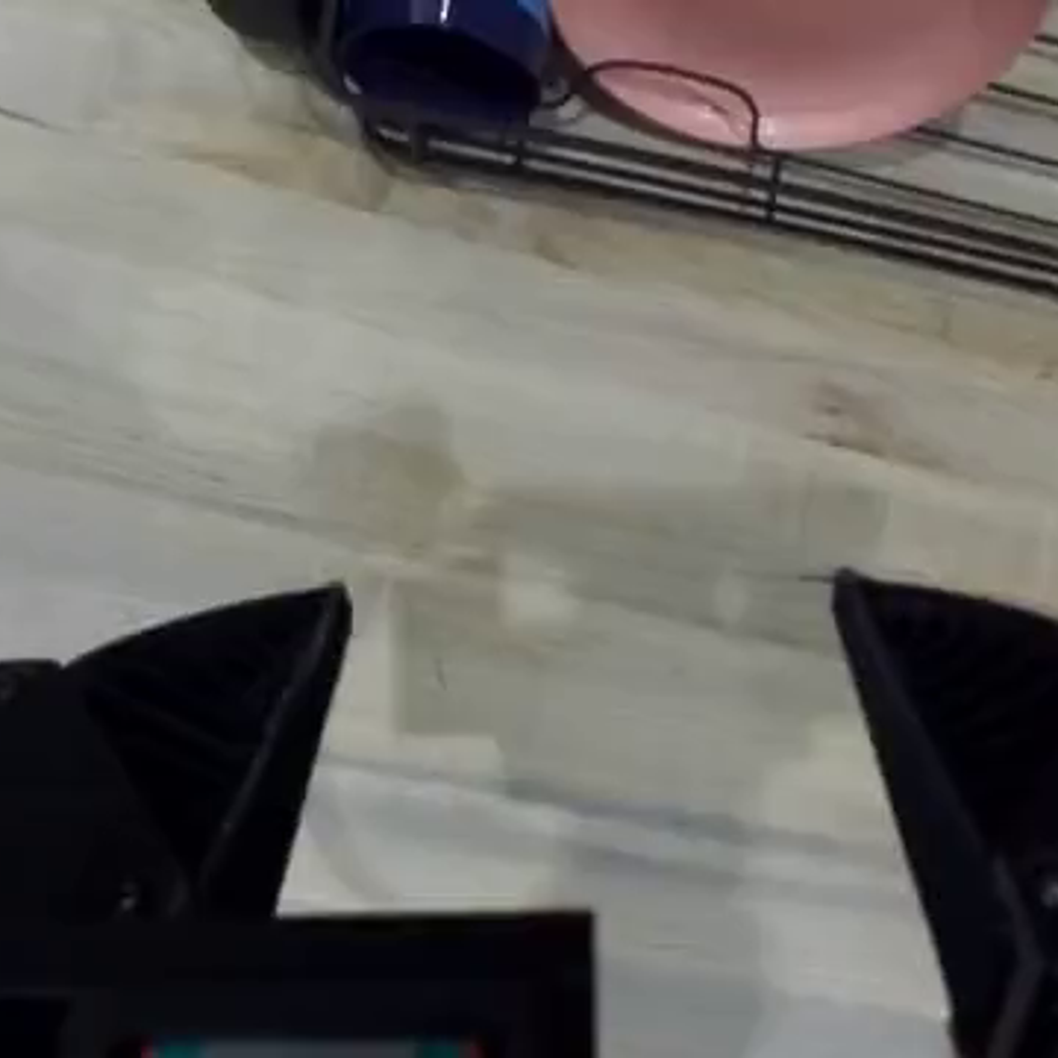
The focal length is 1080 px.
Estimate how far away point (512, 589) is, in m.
0.450
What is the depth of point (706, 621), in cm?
46.0
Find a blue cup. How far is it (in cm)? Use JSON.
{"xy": [442, 57], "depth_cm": 40.7}
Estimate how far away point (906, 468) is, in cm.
47.2
